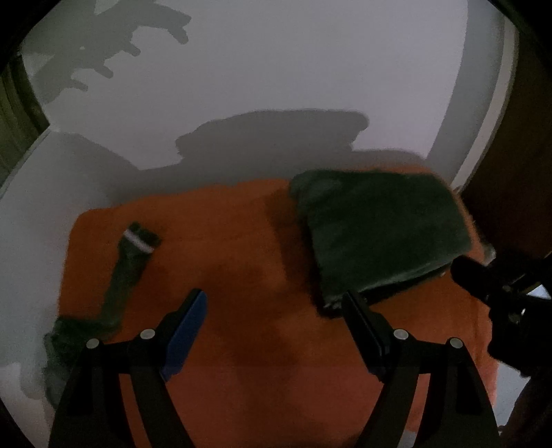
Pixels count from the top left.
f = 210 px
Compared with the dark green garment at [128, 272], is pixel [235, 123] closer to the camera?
No.
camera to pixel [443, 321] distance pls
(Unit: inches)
About 13.5 inches.
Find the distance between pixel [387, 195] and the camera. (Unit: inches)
About 14.5 inches.
